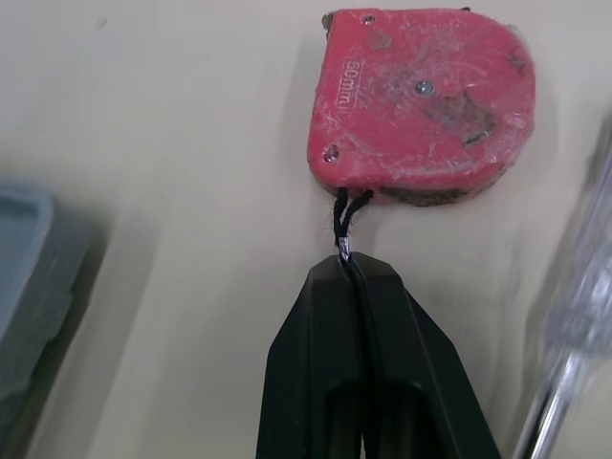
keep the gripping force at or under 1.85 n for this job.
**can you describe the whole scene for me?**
a black gripper reaches in from the bottom over a pale, off-white surface, with its tips at a dark cord on a scuffed red tape measure. on the right there's a blurry tool with a clear handle and a metal shaft. part of a grey-blue plastic container or tray shows at the left edge.

**Where along the depth axis is the red tape measure at pixel (422, 95), counting from the camera? Roughly is fine. Write numbers in words.**
ten centimetres

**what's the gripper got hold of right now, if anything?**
it's pinching the black cord loop attached to the red tape measure.

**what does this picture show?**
a close-up of a black gripper at the cord of a worn red tape measure on a pale surface, with a clear-handled tool and a grey-blue plastic object at the sides.

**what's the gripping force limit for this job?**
the gripping force limit is 1.85 n.

